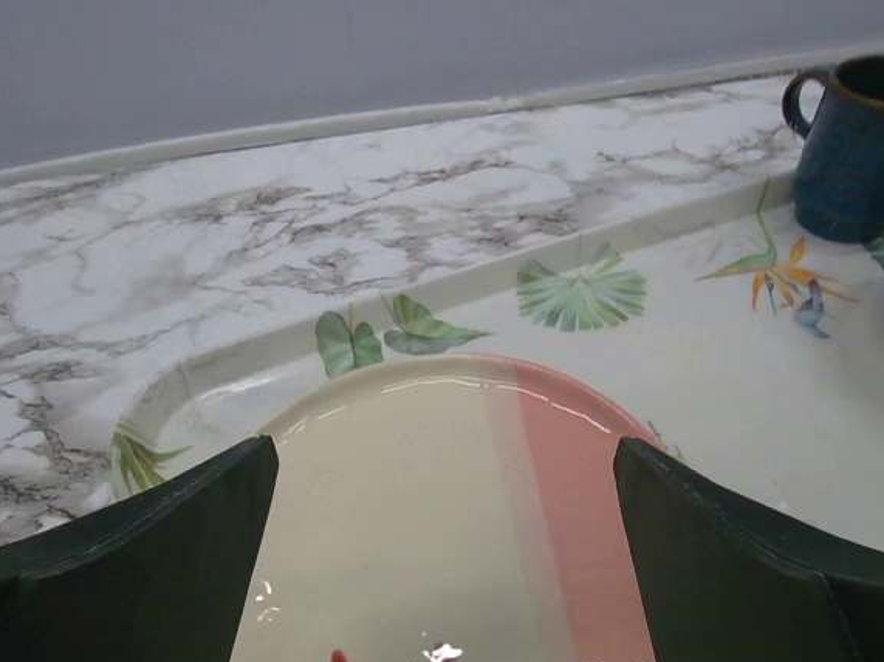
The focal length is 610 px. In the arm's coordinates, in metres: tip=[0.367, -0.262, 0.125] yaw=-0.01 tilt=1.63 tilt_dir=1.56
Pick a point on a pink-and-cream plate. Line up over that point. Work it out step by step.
Pink-and-cream plate: at (437, 511)
Where the gripper would land: (466, 601)
Gap right in the image ~ -0.011 m
Gap up in the image ~ 0.036 m
Image right, in the arm's axes = (cos(yaw), sin(yaw)) = (cos(-0.01), sin(-0.01)) = (1.000, -0.010)
Image up, in the arm's axes = (-sin(yaw), cos(yaw)) = (0.010, 1.000)
Move = gap right * image right + gap up * image up = -0.011 * (1.000, -0.010) + 0.036 * (0.010, 1.000) = (-0.011, 0.036) m
Target = tip + move = (0.367, -0.262) + (-0.011, 0.036) = (0.356, -0.226) m
Distance to move = sqrt((-0.011)**2 + 0.036**2) = 0.038 m
Lined up to begin with (within 0.02 m)? 0.038 >= 0.02, so no
